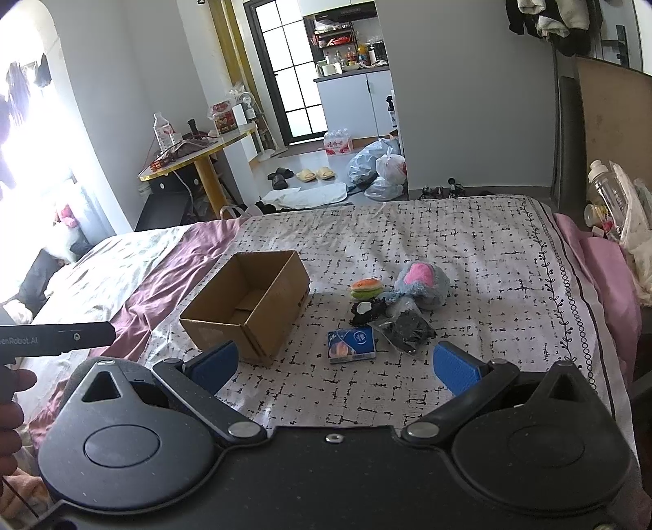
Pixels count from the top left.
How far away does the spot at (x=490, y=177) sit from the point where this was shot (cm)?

Depth: 153.0 cm.

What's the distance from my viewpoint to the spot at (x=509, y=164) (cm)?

I'd estimate 144.7 cm.

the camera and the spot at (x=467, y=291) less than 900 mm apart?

yes

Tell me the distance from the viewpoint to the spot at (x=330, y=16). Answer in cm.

Maybe 209.5 cm.

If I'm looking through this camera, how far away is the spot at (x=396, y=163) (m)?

Maybe 1.665 m.

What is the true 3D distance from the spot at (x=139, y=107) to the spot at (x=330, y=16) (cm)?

About 188.9 cm apart.

